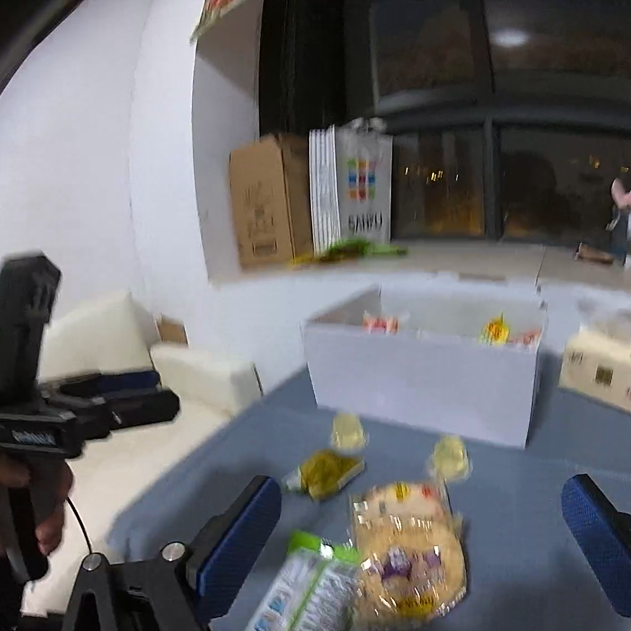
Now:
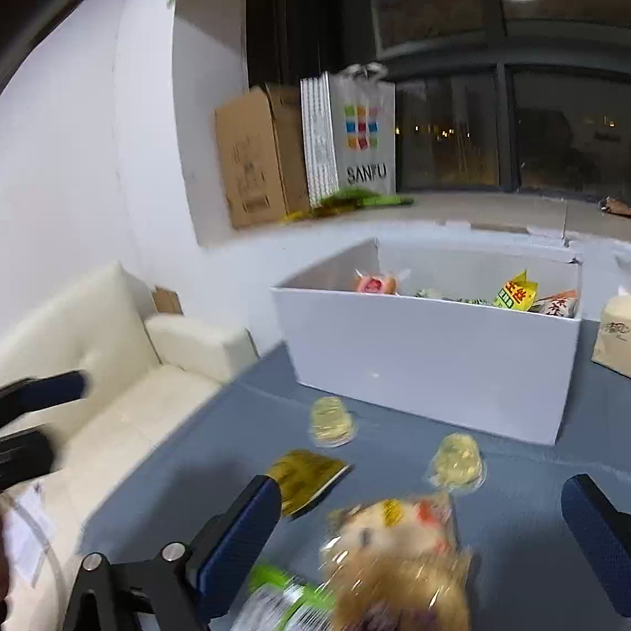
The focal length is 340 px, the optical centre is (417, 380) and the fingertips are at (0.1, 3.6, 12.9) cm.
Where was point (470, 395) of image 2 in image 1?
[458, 409]
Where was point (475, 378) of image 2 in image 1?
[462, 395]
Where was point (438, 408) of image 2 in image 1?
[432, 421]
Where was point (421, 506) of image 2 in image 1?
[423, 486]
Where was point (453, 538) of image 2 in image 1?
[448, 509]
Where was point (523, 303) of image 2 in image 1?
[500, 338]
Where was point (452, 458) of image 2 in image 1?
[445, 454]
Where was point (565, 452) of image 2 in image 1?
[535, 452]
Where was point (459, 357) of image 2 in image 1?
[449, 380]
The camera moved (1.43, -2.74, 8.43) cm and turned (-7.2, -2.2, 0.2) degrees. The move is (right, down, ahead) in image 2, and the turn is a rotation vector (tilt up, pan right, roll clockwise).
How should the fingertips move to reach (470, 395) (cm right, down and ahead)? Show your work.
Match in image 1: (458, 409)
Lens distortion: small
Without the rotation = (458, 409) rotated by (7.2, 2.2, -0.2) degrees = (471, 366)
Parallax in y = 366 - 395 = -29 px
Pixels from centre = 366 - 380 = -14 px
Depth = (focal length · move down - pixels from centre · move ahead) / parallax = (340 · (-2.74) - (-14) · 8.43) / (-29) = (-931.6 - (-118.02)) / (-29) = -813.58 / (-29) = 28.1 cm
Right of the camera = (x - centre x) · depth / focal length = (470 - 417) · 28.1 / 340 = 4.4 cm
Down from the camera = (y - centre y) · depth / focal length = (395 - 380) · 28.1 / 340 = 1.2 cm
Offset = (right, down, depth) - fingertips = (4.4, 1.2, 28.1) - (0.1, 3.6, 12.9) = (4.3, -2.4, 15.2) cm
Between the fingers? no
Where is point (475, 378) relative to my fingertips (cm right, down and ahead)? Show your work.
Match in image 1: (462, 395)
Lens distortion: small
Without the rotation = (462, 395) rotated by (7.2, 2.2, -0.2) degrees = (475, 352)
Parallax in y = 352 - 378 = -26 px
Pixels from centre = 352 - 380 = -28 px
Depth = (focal length · move down - pixels from centre · move ahead) / parallax = (340 · (-2.74) - (-28) · 8.43) / (-26) = (-931.6 - (-236.04)) / (-26) = -695.56 / (-26) = 26.8 cm
Right of the camera = (x - centre x) · depth / focal length = (475 - 417) · 26.8 / 340 = 4.6 cm
Down from the camera = (y - centre y) · depth / focal length = (378 - 380) · 26.8 / 340 = -0.2 cm
Offset = (right, down, depth) - fingertips = (4.6, -0.2, 26.8) - (0.1, 3.6, 12.9) = (4.5, -3.8, 13.9) cm
Between the fingers? no
